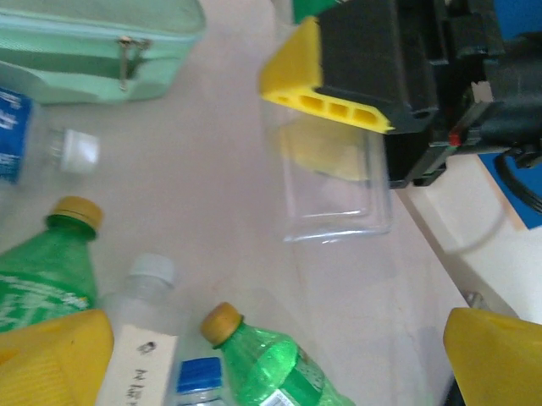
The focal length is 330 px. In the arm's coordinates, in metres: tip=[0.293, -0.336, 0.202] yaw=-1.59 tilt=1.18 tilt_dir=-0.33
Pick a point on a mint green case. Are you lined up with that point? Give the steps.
Mint green case: at (70, 51)
Where the gripper would land, going straight down: (133, 380)
Gap right in the image ≈ -0.099 m
Gap up in the image ≈ 0.198 m
Image right, in the arm's axes = (cos(yaw), sin(yaw)) = (cos(-1.59), sin(-1.59)) = (-0.019, -1.000)
Image up, in the arm's axes = (-sin(yaw), cos(yaw)) = (1.000, -0.019)
Move = gap right · image right + gap up · image up = -0.099 · (-0.019, -1.000) + 0.198 · (1.000, -0.019) = (0.200, 0.095) m
Goal = tip + move = (0.293, -0.336) + (0.200, 0.095) = (0.493, -0.241) m
Distance to move = √(0.200² + 0.095²) = 0.221 m
Lined up (within 0.02 m)? 0.221 ≥ 0.02, so no
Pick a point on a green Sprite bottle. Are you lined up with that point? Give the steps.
Green Sprite bottle: at (272, 372)
Where the gripper would land, going straight down: (133, 380)
Gap right in the image ≈ 0.094 m
Gap up in the image ≈ 0.013 m
Image right, in the arm's axes = (cos(yaw), sin(yaw)) = (cos(-1.59), sin(-1.59)) = (-0.019, -1.000)
Image up, in the arm's axes = (-sin(yaw), cos(yaw)) = (1.000, -0.019)
Move = gap right · image right + gap up · image up = 0.094 · (-0.019, -1.000) + 0.013 · (1.000, -0.019) = (0.011, -0.094) m
Goal = tip + move = (0.293, -0.336) + (0.011, -0.094) = (0.304, -0.430) m
Distance to move = √(0.011² + (-0.094)²) = 0.095 m
Lined up (within 0.02 m)? 0.095 ≥ 0.02, so no
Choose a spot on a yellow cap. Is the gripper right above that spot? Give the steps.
Yellow cap: at (224, 319)
Where the gripper would land, going straight down: (133, 380)
Gap right in the image ≈ 0.060 m
Gap up in the image ≈ 0.047 m
Image right, in the arm's axes = (cos(yaw), sin(yaw)) = (cos(-1.59), sin(-1.59)) = (-0.019, -1.000)
Image up, in the arm's axes = (-sin(yaw), cos(yaw)) = (1.000, -0.019)
Move = gap right · image right + gap up · image up = 0.060 · (-0.019, -1.000) + 0.047 · (1.000, -0.019) = (0.046, -0.061) m
Goal = tip + move = (0.293, -0.336) + (0.046, -0.061) = (0.339, -0.397) m
Distance to move = √(0.046² + (-0.061)²) = 0.076 m
Lined up (within 0.02 m)? 0.076 ≥ 0.02, so no
